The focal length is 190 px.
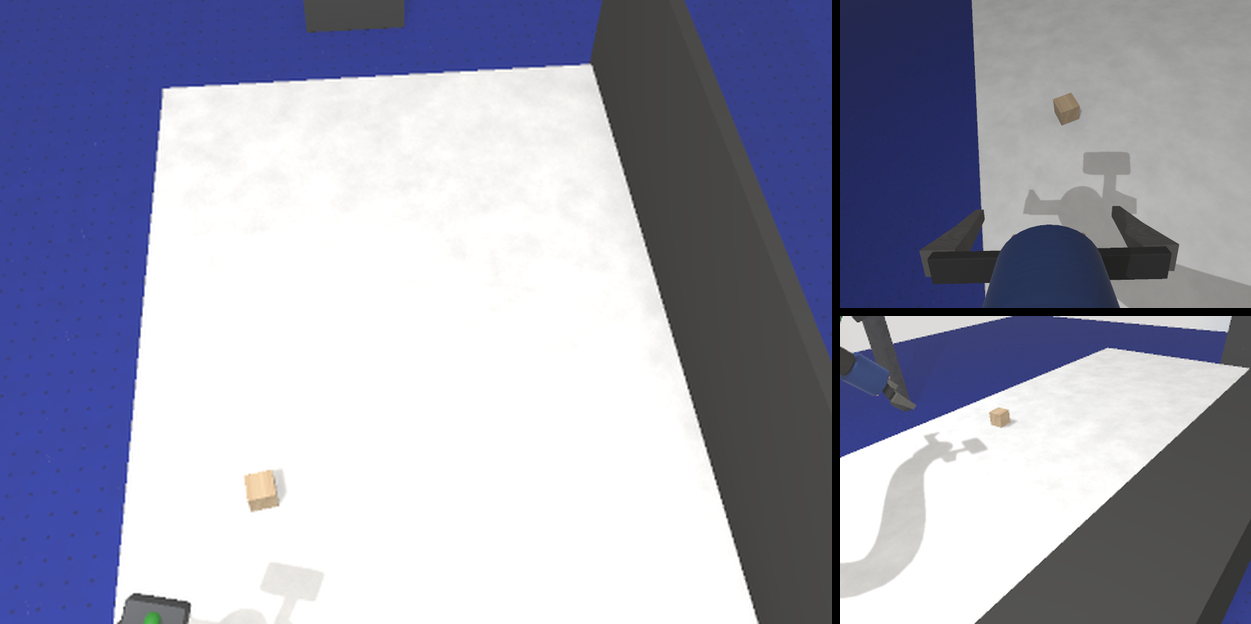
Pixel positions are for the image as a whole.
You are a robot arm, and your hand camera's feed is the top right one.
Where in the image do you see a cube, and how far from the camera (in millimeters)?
(1067, 109), 317 millimeters

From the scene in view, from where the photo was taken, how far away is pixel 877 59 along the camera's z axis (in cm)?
180.1

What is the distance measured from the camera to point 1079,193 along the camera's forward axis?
28.3cm

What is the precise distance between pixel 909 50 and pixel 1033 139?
7.099 ft

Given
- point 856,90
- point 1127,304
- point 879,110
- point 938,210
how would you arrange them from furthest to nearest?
point 856,90
point 879,110
point 938,210
point 1127,304

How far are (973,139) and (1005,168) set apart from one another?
97.4 cm

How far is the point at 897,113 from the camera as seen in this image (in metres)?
1.407

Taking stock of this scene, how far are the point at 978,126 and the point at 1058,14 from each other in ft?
1.320

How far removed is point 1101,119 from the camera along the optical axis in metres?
0.341

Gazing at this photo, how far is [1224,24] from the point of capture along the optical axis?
0.418 m

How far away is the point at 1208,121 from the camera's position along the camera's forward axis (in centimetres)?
31.1

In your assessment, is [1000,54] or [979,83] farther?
[1000,54]

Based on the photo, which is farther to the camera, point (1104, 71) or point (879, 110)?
point (879, 110)

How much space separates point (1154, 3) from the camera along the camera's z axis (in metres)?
0.490

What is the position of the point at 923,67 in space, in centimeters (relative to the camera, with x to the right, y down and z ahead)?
(-105.9, -75.7, 164.5)

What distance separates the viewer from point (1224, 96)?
13.02 inches

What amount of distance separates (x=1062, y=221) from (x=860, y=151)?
163.1 centimetres

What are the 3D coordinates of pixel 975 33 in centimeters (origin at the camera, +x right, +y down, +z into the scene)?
(-19.7, -34.0, 53.3)
